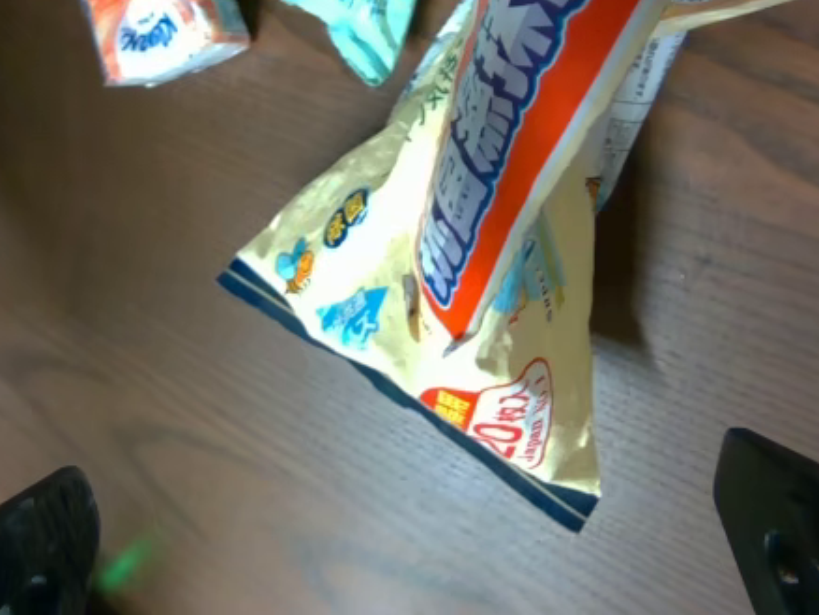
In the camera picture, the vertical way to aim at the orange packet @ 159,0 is up.
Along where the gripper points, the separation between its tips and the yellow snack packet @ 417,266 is 5.6 cm.
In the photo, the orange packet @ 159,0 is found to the left of the gripper.
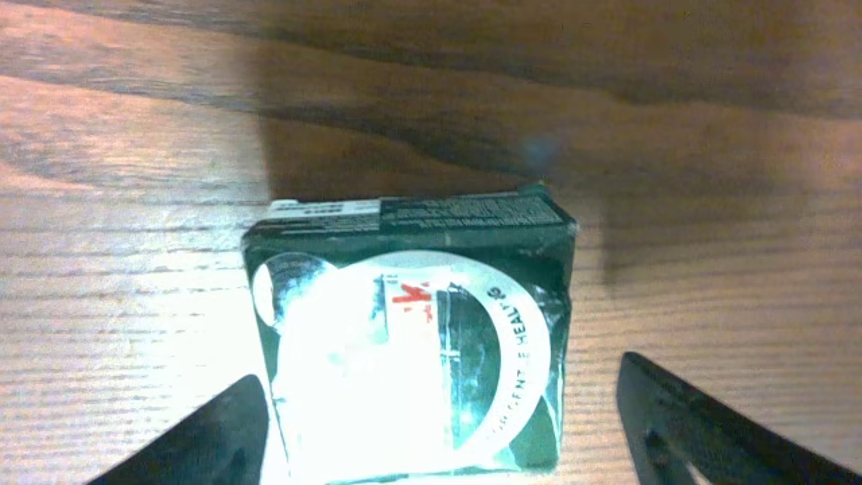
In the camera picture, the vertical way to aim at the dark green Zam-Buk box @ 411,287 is up.
